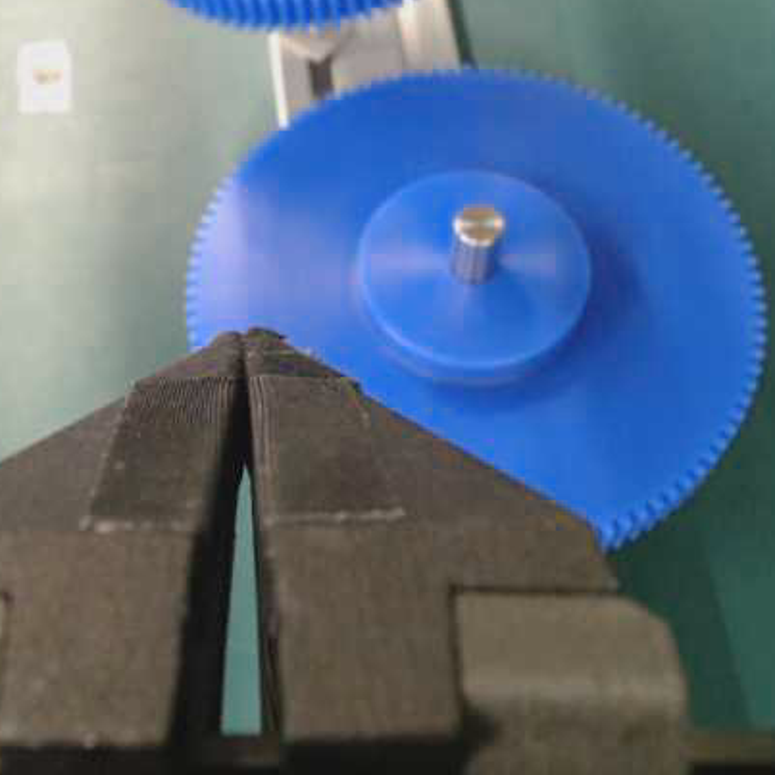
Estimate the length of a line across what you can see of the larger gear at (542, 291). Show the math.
Actual size ≈ 14.7 cm
Edge pixels: (256, 152), (752, 394)
Size in the image = √((752 − 256)² + (394 − 152)²) = 552 px
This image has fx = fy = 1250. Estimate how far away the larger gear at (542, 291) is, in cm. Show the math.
Distance from the camera = focal length × actual size / size in the image = 1250 × 14.7 / 552 = 33.3 cm
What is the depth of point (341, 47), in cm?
41.6
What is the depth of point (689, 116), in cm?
41.8
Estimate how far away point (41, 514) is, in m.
0.094
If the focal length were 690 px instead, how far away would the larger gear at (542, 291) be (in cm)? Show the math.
Distance from the camera = focal length × actual size / size in the image = 690 × 14.7 / 552 = 18.4 cm
